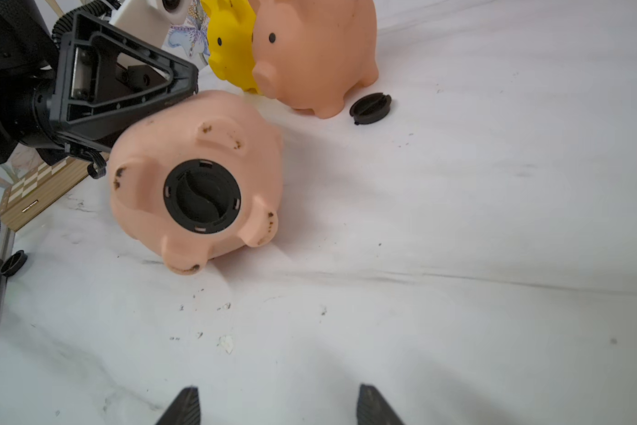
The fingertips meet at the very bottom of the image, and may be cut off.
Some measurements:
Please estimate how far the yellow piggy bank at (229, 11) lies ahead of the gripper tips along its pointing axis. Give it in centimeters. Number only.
33.2

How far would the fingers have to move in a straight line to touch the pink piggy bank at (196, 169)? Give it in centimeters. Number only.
11.8

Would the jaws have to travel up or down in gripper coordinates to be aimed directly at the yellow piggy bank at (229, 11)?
up

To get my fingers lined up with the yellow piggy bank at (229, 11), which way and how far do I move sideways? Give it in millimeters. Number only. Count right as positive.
-53

